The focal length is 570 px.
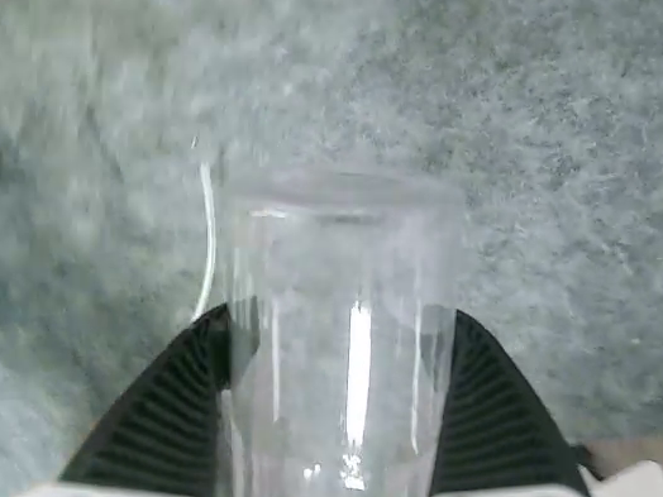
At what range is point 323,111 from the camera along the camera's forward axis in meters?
0.204

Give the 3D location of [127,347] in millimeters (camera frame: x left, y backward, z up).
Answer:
(88, -254, -42)

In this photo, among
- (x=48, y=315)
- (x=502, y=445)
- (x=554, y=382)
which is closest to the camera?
(x=502, y=445)

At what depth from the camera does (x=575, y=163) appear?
195mm

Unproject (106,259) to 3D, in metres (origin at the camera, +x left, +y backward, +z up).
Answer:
(0.092, -0.240, -0.004)

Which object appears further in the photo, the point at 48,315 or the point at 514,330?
the point at 48,315

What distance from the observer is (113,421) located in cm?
9.4

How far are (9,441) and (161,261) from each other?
13.4 centimetres

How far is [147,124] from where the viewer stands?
0.712 feet

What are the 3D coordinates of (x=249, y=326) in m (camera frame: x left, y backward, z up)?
(0.018, -0.126, -0.017)

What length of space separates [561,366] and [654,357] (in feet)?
0.114

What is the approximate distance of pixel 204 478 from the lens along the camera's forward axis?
87mm

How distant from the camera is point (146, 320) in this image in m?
0.247

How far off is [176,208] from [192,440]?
0.146 meters

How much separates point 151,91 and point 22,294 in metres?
0.111

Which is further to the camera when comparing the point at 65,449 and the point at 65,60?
the point at 65,449

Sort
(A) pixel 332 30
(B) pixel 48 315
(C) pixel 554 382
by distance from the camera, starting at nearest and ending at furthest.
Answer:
(A) pixel 332 30, (C) pixel 554 382, (B) pixel 48 315

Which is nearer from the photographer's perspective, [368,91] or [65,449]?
[368,91]

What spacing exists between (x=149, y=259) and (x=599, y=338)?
0.179 meters

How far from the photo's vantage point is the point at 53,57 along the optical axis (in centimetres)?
21.5

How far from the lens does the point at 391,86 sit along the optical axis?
19.7 cm

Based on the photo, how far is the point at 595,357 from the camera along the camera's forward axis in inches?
8.57

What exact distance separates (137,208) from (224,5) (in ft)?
0.278
